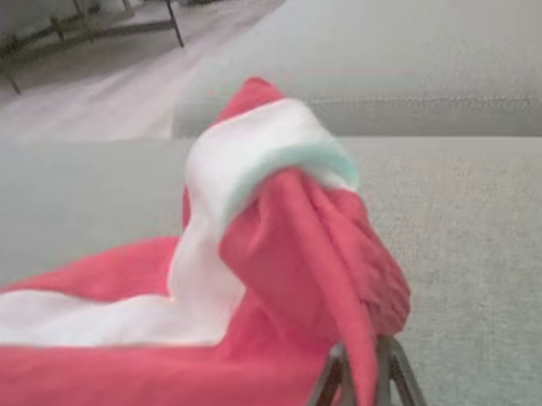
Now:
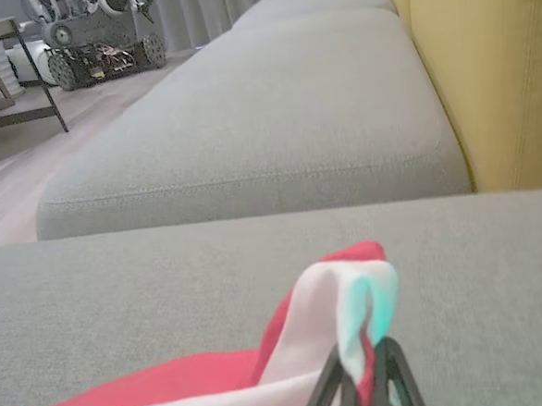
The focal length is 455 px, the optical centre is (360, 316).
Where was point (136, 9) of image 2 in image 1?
out of view
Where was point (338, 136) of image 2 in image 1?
[496, 63]
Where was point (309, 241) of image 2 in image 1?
[488, 164]
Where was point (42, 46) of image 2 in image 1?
out of view
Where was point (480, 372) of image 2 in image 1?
out of view
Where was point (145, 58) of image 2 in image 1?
out of view
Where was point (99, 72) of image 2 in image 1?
out of view
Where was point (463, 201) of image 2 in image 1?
out of view
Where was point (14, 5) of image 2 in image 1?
out of view
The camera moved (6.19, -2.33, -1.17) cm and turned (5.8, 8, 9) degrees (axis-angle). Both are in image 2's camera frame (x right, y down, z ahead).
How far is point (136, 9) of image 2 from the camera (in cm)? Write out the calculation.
In image 1: out of view, so can't triangulate
Depth: about 279.7 cm
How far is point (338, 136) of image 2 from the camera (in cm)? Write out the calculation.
In image 1: (496, 63)
Lens distortion: small
With the camera's turn undone = (496, 63) rotated by (-5.8, -8, -9) degrees = (390, 114)
Shift in x = 390 - 338 = 52 px
Pixels from centre = 390 - 360 = 30 px
Depth = (focal length * move right - pixels from centre * move ahead) / shift = (455 * 6.19 - 30 * (-1.17)) / 52 = (2816.45 - (-35.1)) / 52 = 2851.55 / 52 = 54.8 cm
